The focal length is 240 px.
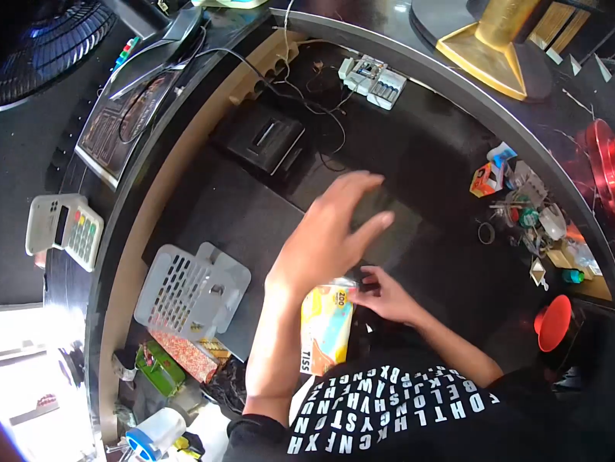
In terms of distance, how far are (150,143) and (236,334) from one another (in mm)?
391

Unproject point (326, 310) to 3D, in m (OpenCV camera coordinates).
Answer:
(0.034, 0.144, 0.411)

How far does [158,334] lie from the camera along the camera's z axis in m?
0.523

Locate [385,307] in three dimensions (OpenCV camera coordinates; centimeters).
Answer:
(13.2, 12.9, 37.0)

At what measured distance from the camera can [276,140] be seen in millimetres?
439

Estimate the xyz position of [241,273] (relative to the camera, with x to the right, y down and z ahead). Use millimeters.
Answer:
(-122, 78, 418)

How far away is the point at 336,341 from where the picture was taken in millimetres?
400

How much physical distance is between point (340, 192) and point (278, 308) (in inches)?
5.15

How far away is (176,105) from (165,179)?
0.978 feet

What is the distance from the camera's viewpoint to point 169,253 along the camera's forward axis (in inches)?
11.95

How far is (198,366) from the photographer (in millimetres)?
493

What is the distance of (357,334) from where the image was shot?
0.463 meters

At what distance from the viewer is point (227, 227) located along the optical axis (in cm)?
45.2

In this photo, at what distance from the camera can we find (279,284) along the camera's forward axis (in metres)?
0.225

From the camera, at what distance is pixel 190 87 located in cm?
25.2

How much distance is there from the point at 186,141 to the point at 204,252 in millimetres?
280
